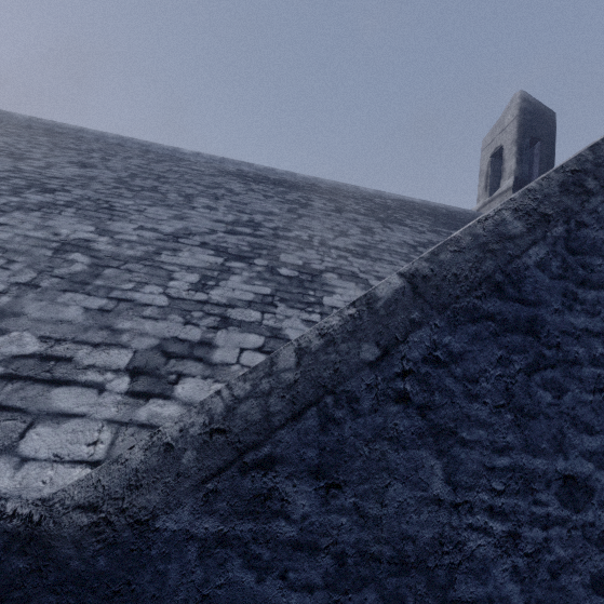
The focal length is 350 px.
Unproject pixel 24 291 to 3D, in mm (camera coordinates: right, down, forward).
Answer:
(-2586, -94, 3336)

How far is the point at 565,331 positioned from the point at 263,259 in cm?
355

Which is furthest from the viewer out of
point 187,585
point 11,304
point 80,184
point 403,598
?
point 80,184

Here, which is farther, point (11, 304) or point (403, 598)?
point (11, 304)

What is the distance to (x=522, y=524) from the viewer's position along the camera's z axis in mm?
1711

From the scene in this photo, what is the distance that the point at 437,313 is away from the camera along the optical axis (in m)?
1.84

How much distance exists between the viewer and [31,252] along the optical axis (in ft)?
12.8

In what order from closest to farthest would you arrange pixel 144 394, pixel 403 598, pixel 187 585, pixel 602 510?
pixel 187 585
pixel 403 598
pixel 602 510
pixel 144 394

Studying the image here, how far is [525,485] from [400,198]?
8605 millimetres

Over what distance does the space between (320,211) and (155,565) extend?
20.7 ft

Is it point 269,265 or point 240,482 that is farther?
point 269,265

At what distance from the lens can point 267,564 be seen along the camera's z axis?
4.93 feet

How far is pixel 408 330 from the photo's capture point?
180cm

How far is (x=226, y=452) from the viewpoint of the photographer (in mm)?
1556

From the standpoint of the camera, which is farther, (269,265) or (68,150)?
(68,150)

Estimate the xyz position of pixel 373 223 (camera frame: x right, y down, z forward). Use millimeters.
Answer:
(1441, -1570, 6957)

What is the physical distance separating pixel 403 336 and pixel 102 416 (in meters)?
2.08

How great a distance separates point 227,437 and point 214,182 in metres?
6.82

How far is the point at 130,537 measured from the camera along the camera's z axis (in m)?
1.43

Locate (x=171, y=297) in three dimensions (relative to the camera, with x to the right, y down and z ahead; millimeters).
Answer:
(-1357, -39, 3667)

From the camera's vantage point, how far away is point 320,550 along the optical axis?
1546 millimetres

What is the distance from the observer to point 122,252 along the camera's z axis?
13.9ft

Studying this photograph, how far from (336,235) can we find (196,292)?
3.01m
